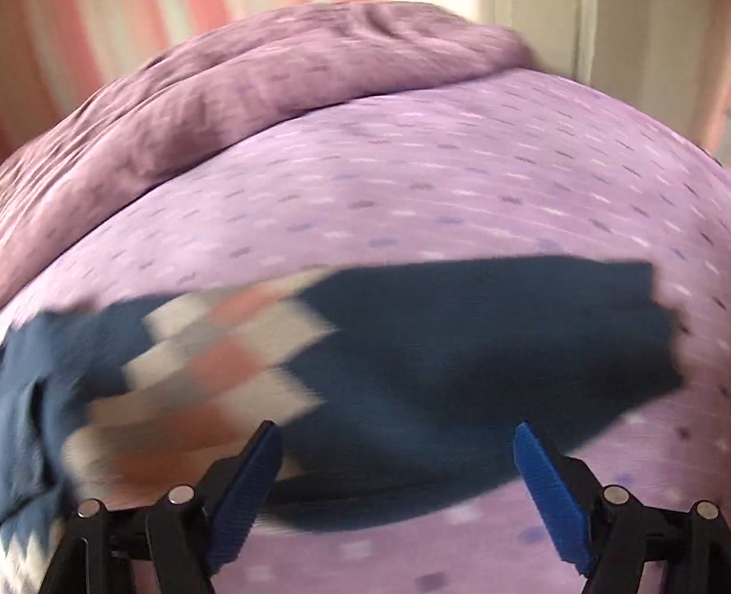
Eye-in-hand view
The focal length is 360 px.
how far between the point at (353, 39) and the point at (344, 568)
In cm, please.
64.4
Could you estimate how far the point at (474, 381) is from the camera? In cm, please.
16.3
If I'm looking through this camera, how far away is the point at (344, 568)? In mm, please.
128
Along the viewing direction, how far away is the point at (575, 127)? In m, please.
0.343
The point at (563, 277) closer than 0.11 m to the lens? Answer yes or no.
no
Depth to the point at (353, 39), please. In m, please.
0.472
